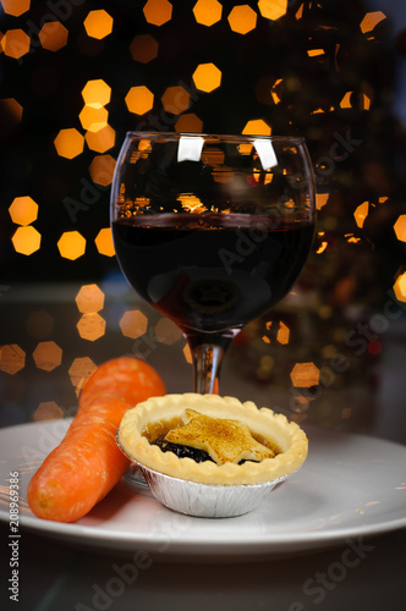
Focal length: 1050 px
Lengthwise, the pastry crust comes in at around 0.078 metres.
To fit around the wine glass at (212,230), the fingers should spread 0.089 metres.
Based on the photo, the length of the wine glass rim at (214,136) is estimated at 0.078 metres.
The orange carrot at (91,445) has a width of 0.028 metres.
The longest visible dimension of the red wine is 0.080 metres.
